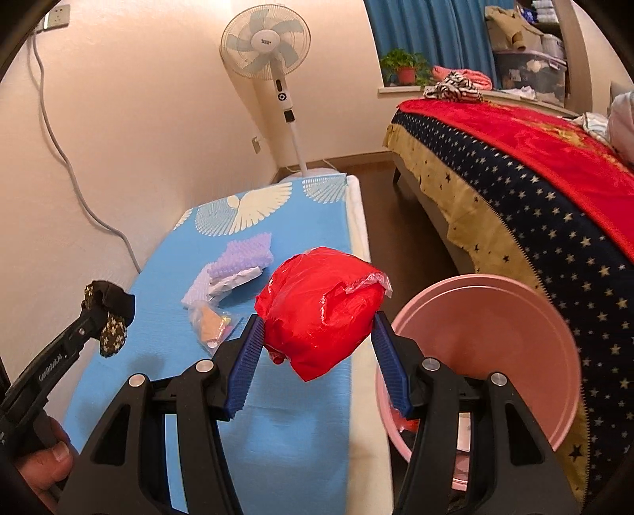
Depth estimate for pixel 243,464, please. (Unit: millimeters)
about 152 millimeters

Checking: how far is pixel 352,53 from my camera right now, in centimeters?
about 102.7 centimeters

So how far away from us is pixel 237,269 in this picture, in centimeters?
about 28.9 centimeters

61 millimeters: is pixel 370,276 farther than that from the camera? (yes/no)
yes

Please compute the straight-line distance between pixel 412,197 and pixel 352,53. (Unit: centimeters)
about 94.2 centimeters

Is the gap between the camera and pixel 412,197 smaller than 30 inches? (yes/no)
no

